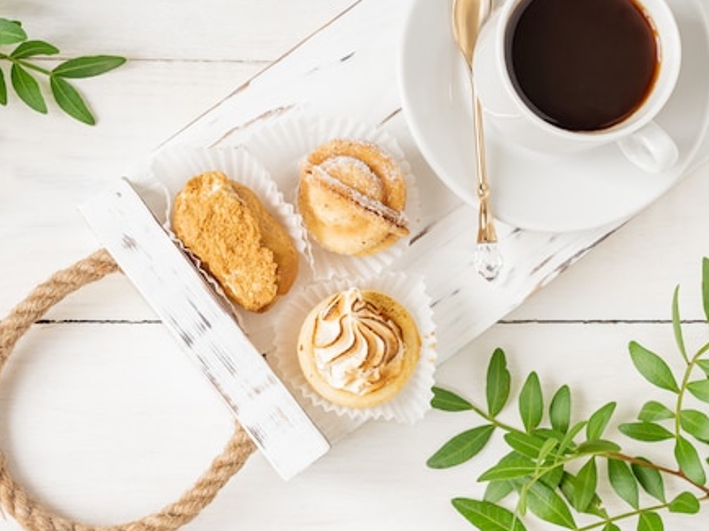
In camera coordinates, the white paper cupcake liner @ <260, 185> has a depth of 28 in.
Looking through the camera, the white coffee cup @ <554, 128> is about 26 in away.
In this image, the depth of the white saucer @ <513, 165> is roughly 28 in.
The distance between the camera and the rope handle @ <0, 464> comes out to 29 in.
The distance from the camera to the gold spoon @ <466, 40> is 27 in.
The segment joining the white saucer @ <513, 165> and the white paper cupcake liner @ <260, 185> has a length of 5 in.
